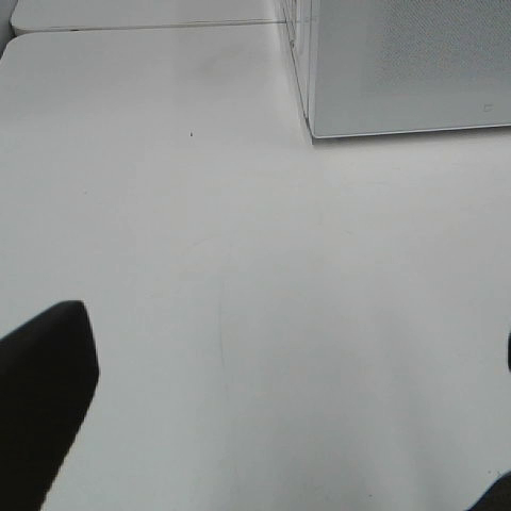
### Distance between end-effector fingertips and the microwave located at 476,64 in mm?
432 mm

